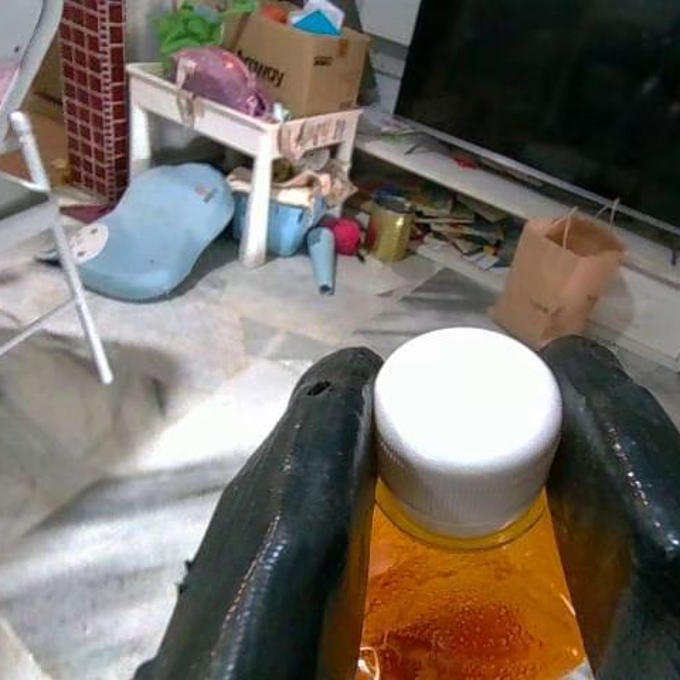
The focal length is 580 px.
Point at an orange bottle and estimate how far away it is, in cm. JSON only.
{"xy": [466, 602], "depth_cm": 9.2}
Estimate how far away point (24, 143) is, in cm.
88.9
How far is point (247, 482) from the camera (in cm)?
6.4
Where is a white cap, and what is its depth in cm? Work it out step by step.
Position in the image: (466, 400)
Edge pixels: (468, 329), (468, 537)
Span in the image = 537 - 329 = 208 px
Real span: about 3.0 cm
Distance = focal length * real span / span in the image = 580 * 3.0 / 208 = 8.4 cm
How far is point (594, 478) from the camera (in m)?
0.07
